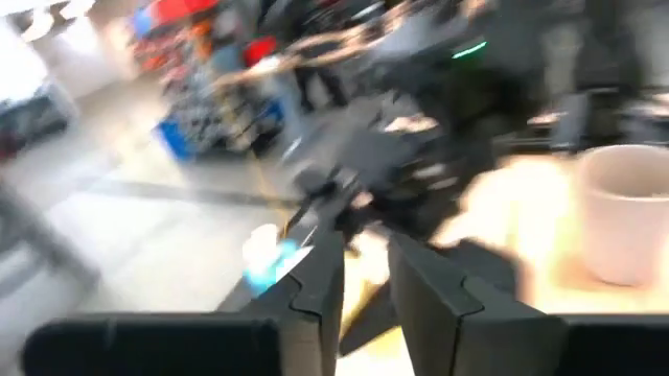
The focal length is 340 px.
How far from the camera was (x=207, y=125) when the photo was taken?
296.8cm

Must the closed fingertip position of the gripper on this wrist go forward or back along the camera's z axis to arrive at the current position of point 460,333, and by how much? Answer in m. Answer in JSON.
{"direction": "back", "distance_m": 0.051}

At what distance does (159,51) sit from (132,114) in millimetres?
2842

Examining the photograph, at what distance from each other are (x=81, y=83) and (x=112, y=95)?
42.7 cm

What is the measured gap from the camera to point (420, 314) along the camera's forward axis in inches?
3.09

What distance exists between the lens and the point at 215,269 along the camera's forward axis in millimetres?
1885

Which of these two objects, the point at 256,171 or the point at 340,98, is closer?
the point at 256,171

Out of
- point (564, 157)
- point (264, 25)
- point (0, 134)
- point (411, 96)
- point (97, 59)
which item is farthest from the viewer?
point (97, 59)

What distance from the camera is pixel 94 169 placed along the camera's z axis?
13.309ft

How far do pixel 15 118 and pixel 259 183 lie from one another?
392.7 centimetres

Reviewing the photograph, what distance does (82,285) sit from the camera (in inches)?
84.48

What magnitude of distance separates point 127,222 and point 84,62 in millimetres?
3497

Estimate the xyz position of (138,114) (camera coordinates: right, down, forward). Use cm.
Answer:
(-299.2, -115.5, 505.3)

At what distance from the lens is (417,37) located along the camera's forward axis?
0.21 metres

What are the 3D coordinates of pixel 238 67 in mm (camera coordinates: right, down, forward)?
(-696, -875, 2384)

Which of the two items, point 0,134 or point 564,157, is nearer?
point 564,157

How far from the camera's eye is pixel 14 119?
13.855 ft

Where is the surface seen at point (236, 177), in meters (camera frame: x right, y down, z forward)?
(-0.836, -0.117, 2.814)

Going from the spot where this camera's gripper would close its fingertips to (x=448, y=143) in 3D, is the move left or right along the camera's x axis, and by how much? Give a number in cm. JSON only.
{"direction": "right", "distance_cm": 5.8}

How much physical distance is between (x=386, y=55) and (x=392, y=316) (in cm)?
16.3

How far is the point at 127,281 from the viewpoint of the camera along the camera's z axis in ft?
6.69

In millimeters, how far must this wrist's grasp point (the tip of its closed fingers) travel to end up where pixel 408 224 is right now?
127

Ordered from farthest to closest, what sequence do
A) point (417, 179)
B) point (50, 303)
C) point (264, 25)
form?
point (264, 25), point (50, 303), point (417, 179)

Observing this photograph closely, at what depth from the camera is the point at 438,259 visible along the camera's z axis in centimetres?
8.3

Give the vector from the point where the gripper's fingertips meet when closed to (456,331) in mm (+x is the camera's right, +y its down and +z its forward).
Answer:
(11, 6, -49)

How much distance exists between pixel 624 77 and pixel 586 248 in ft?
0.86
